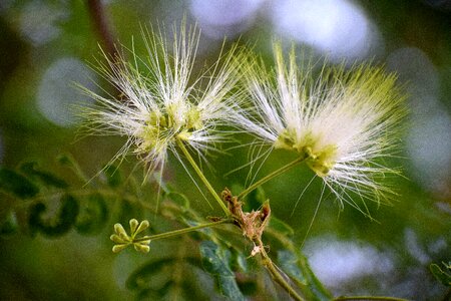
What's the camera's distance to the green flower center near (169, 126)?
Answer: roughly 35.0 cm
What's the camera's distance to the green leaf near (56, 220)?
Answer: roughly 37.7 cm
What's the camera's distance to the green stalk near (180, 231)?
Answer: roughly 31.5 cm
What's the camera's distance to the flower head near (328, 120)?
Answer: roughly 35.0 cm
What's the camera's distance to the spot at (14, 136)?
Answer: roughly 47.7 cm
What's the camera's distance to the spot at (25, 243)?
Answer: roughly 47.5 cm
